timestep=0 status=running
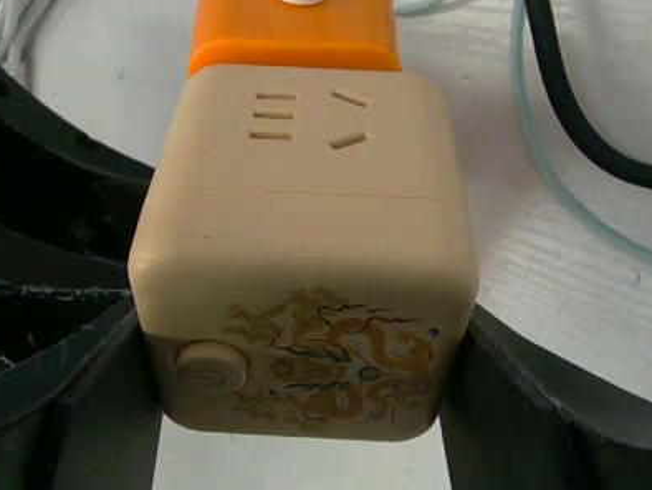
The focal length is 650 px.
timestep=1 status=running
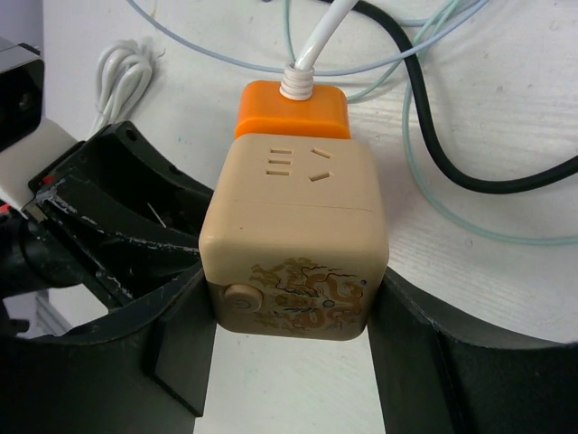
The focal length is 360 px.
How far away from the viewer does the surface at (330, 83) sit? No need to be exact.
25 centimeters.
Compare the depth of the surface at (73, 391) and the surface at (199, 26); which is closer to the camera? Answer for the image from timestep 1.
The surface at (73, 391) is nearer.
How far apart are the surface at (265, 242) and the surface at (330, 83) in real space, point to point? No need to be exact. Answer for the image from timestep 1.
My estimate is 19 centimeters.
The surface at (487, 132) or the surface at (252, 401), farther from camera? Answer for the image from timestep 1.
I think the surface at (252, 401).
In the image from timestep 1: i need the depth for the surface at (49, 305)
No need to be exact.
65 centimeters, roughly.
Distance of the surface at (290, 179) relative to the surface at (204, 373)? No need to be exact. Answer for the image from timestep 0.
That's roughly 4 centimeters.
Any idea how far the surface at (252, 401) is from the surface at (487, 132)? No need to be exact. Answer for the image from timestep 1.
About 30 centimeters.
